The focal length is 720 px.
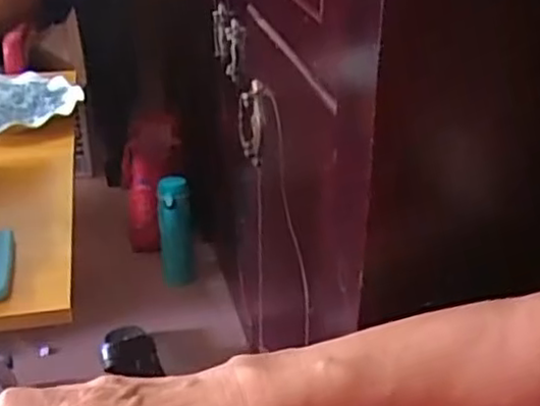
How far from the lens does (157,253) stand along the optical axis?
57.58 inches

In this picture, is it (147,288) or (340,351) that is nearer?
(340,351)

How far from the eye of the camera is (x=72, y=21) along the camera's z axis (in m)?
1.642

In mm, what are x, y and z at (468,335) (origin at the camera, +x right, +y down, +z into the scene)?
(117, 78, 420)

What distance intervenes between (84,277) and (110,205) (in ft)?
0.502

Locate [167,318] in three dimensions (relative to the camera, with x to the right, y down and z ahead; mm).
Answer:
(-198, 223, 1370)

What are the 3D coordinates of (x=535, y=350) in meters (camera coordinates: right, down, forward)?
(0.155, 0.086, 0.416)

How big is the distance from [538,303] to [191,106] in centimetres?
116.0

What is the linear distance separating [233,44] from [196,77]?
1.480 ft

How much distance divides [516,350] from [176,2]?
1.086m

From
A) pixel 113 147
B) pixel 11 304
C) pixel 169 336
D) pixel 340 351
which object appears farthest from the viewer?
pixel 113 147

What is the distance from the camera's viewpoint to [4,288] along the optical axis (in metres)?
0.572

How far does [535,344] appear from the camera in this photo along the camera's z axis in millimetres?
417

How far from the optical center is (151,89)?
149.7 cm

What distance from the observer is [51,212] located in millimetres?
706

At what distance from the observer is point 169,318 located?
137.1cm

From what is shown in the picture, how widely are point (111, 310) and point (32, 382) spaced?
26.1cm

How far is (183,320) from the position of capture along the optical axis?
54.43 inches

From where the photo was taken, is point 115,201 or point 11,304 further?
point 115,201

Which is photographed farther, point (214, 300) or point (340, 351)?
point (214, 300)

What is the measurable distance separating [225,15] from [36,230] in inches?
23.18

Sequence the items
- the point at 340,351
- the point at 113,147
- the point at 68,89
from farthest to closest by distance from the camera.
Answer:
1. the point at 113,147
2. the point at 68,89
3. the point at 340,351

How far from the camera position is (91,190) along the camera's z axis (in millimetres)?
1429
